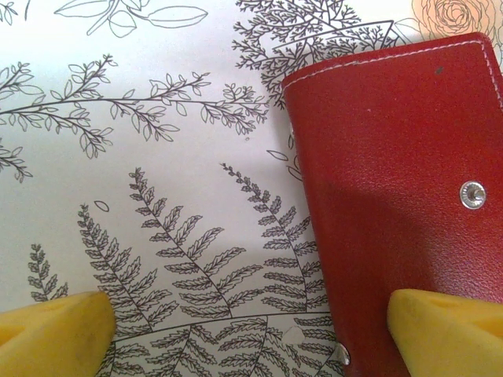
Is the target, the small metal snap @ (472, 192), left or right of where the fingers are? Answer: Right
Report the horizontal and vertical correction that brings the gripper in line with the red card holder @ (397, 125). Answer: 43 millimeters to the right; 48 millimeters up
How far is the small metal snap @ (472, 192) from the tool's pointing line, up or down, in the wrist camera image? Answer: 30 millimeters up
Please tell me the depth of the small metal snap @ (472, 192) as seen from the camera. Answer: 94 millimeters
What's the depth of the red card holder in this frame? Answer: 95 millimeters
